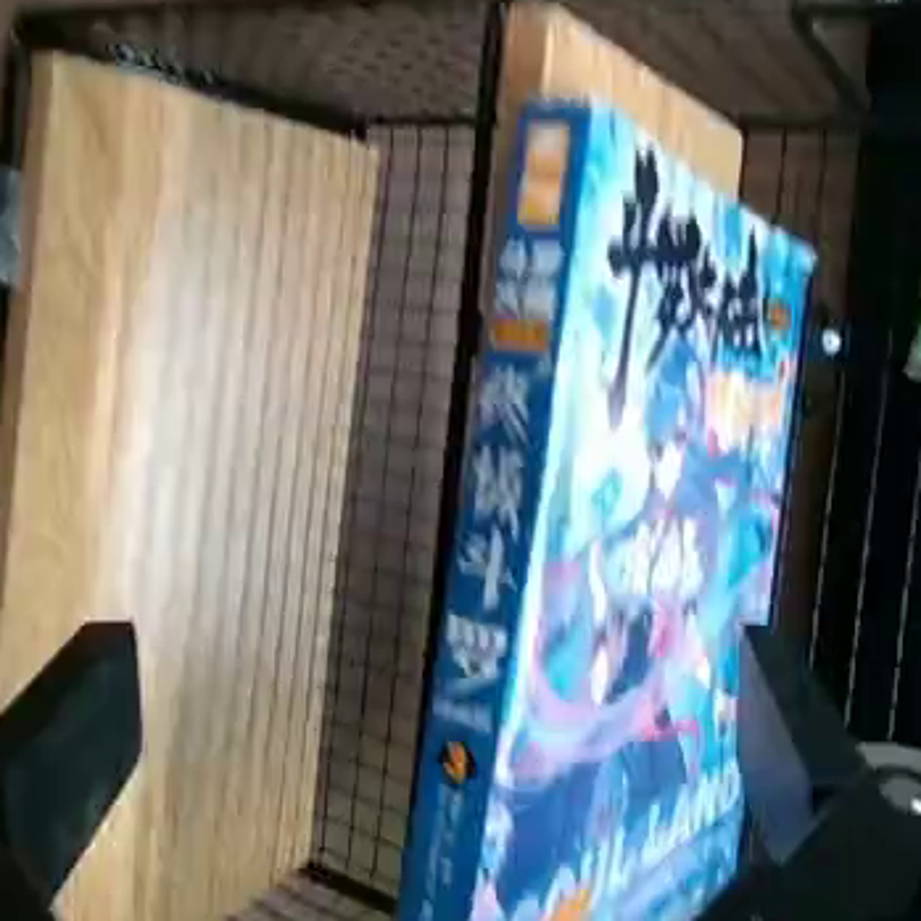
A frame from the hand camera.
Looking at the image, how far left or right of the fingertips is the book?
right: 29 mm
